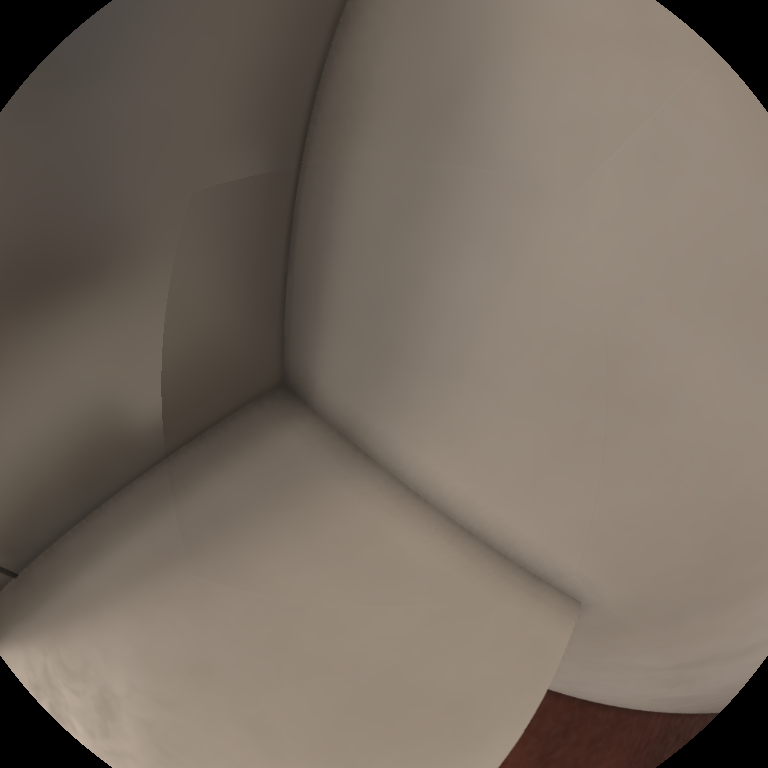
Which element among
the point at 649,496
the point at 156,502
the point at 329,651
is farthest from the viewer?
the point at 156,502

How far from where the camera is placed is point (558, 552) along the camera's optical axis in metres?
0.162

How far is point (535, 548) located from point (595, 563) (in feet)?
0.177

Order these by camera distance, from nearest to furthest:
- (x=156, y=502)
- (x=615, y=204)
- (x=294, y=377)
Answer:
(x=615, y=204)
(x=156, y=502)
(x=294, y=377)

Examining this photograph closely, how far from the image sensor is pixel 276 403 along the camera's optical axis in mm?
258

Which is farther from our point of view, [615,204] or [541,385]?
[541,385]

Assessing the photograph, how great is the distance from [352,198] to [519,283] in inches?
3.96

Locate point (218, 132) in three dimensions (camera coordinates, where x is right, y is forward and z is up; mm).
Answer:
(-84, 85, 128)

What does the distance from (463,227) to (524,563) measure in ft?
0.836

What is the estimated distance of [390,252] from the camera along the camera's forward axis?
0.457ft

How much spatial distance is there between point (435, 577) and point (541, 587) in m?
0.107

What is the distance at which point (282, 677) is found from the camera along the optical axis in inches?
4.02

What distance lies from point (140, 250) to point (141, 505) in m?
0.185

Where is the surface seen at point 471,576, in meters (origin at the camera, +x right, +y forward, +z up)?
(0.070, 0.183, -0.154)

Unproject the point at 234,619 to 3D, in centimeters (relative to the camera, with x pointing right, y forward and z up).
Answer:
(-9.9, 12.2, -15.5)

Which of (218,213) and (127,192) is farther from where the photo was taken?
(218,213)

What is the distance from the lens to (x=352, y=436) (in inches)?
9.70

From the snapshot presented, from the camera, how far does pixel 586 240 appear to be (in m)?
0.081

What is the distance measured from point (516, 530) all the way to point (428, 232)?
0.681 ft

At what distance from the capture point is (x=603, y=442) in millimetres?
112

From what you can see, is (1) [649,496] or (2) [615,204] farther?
(1) [649,496]

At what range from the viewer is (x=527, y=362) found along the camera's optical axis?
0.404 ft

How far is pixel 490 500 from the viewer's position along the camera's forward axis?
18.1cm
